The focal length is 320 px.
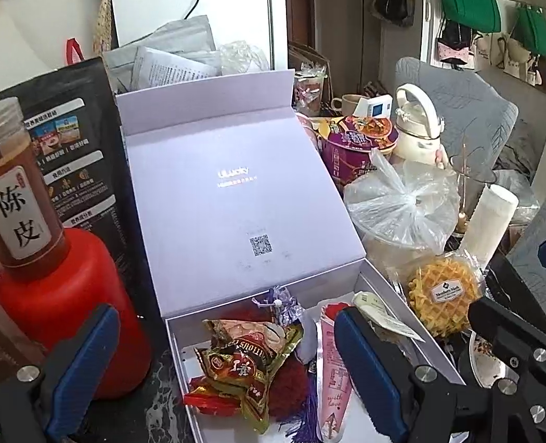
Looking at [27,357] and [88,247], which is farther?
[88,247]

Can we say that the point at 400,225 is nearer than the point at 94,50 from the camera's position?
Yes

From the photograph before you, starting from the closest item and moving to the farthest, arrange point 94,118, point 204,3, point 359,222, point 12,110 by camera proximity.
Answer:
point 12,110, point 94,118, point 359,222, point 204,3

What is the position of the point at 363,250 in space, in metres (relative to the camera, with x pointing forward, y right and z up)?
(0.343, 0.100, -0.032)

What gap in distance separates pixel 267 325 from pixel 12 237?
197 mm

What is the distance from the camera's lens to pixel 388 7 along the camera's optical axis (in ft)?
5.532

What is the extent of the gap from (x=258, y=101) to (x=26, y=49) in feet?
1.365

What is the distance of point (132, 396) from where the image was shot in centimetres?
25.6

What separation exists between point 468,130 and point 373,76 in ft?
7.794

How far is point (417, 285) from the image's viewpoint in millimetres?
330

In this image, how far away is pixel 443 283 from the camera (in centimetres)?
31.9

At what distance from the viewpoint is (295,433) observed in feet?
0.783

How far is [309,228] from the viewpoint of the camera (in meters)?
0.338

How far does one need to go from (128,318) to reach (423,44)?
2.010 meters

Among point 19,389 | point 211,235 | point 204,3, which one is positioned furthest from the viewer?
point 204,3

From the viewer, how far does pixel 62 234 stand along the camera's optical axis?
191mm

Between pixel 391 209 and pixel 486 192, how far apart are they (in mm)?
141

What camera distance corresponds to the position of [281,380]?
0.237 m

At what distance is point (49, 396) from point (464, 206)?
1.785ft

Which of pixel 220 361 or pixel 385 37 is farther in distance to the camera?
pixel 385 37

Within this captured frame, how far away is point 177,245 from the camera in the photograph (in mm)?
301

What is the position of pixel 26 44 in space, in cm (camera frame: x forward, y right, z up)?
(36.2, -40.9, 31.2)

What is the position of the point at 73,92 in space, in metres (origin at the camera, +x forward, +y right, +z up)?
(0.228, -0.175, 0.119)
